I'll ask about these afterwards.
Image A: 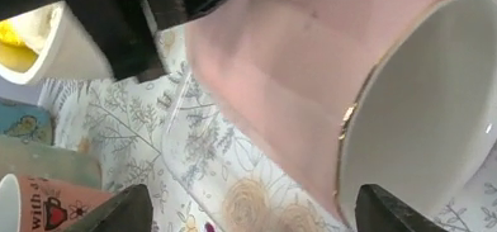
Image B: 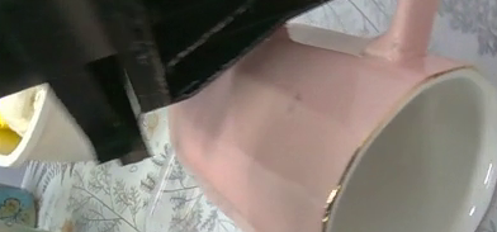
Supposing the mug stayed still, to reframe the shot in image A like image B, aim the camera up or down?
up
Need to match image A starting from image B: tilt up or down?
down
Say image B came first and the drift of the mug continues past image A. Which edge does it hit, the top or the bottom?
the top
